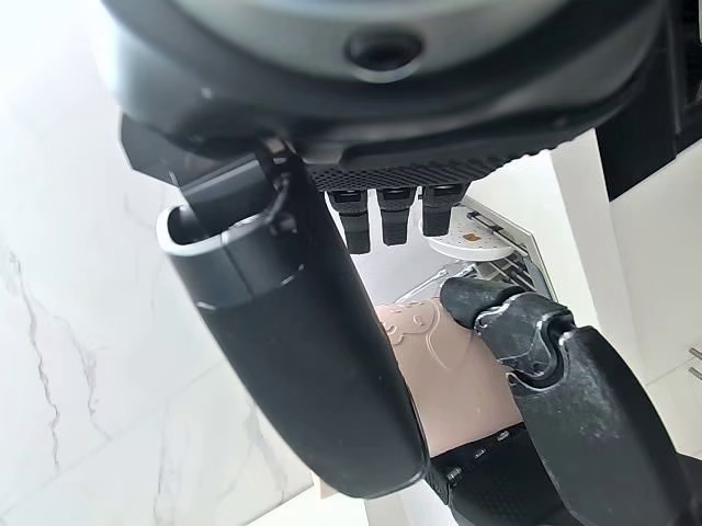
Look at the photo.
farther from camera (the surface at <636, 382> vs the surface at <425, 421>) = The surface at <425, 421>
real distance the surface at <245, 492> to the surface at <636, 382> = 30.0 inches
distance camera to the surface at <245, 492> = 26.4 inches
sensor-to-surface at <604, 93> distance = 2.1 inches
